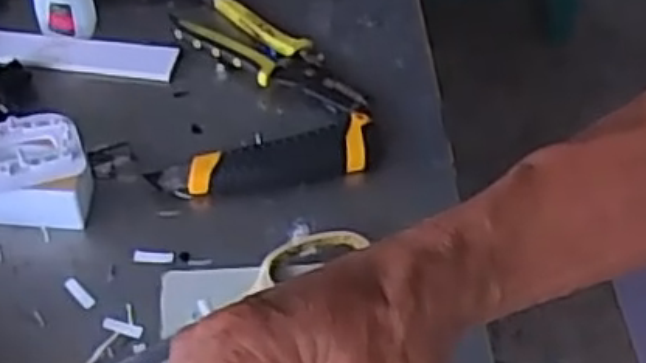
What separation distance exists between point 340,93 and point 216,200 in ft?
0.41

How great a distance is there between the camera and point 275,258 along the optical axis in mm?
606

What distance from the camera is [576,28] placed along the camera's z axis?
1.80 m

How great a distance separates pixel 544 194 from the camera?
1.108 feet

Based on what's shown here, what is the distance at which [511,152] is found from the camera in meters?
1.75

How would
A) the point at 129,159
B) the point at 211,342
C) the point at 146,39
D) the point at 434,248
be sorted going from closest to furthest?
the point at 211,342 < the point at 434,248 < the point at 129,159 < the point at 146,39

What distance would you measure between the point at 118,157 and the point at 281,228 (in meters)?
0.13

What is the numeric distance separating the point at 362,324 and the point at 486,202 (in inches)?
2.80

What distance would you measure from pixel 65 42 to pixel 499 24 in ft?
3.77

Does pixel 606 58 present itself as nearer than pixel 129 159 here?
No

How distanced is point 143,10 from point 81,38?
5.6 centimetres

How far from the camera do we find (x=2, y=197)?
607mm

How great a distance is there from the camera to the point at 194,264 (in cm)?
61.7

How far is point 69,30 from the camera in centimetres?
73.5

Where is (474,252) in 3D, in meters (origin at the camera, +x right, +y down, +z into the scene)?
(0.050, 0.023, 0.320)

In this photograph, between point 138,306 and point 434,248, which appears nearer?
point 434,248

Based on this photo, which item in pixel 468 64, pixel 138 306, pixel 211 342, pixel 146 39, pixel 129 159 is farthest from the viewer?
pixel 468 64

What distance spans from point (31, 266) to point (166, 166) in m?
0.11

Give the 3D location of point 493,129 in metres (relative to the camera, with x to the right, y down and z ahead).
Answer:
(0.305, -0.094, 1.747)

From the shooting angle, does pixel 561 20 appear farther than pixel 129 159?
Yes

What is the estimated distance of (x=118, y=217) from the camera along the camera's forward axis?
64.2 cm

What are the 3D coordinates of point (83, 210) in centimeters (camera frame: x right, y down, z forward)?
(-15.6, 1.9, 61.9)

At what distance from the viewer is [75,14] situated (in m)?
0.72
